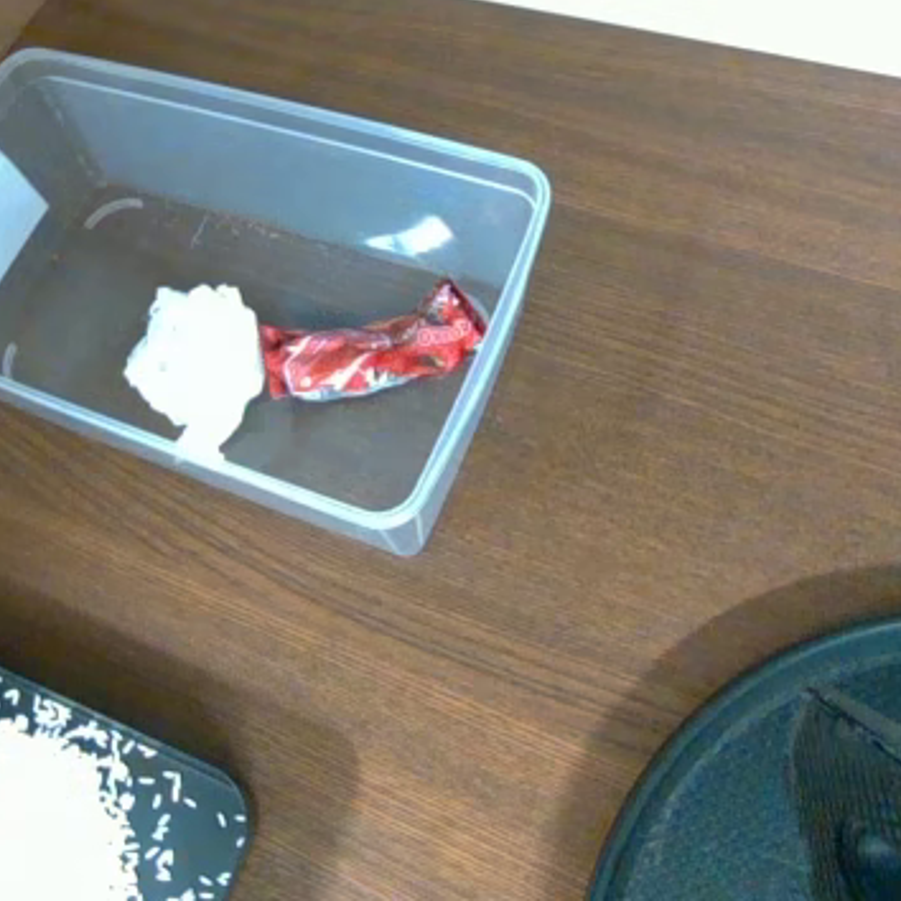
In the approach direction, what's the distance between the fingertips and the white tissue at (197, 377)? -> 34.3 cm along the approach axis.
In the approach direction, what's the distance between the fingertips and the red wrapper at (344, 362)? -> 33.6 cm along the approach axis.
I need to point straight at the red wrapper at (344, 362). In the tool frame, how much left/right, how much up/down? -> The sideways and vertical offset from the gripper's axis to the red wrapper at (344, 362) is 2.6 cm to the left and 7.9 cm down.
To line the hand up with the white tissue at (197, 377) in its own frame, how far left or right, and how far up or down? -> Move 10.6 cm to the left and 9.0 cm down.
